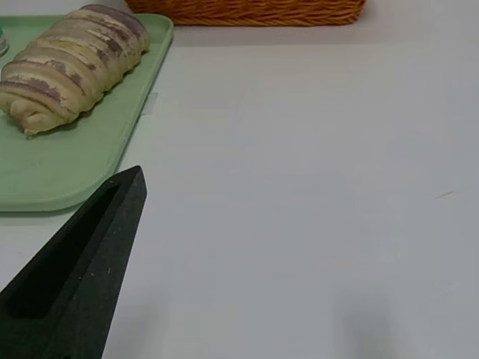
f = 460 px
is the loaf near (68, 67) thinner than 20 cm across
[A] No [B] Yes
[B]
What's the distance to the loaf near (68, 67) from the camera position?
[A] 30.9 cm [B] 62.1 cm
[A]
